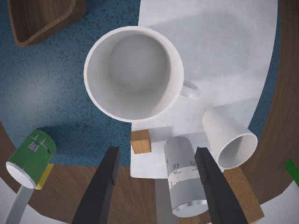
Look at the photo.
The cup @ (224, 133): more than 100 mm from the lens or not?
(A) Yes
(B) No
(A) Yes
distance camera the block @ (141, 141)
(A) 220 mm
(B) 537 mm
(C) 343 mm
(A) 220 mm
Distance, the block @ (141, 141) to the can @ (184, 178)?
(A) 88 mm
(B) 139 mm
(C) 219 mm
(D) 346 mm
(A) 88 mm
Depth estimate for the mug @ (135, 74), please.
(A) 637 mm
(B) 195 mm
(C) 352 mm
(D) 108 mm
(B) 195 mm
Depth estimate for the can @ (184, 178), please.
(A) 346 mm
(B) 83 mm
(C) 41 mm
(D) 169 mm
(D) 169 mm
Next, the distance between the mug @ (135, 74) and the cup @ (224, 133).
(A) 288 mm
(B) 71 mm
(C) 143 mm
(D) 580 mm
(C) 143 mm
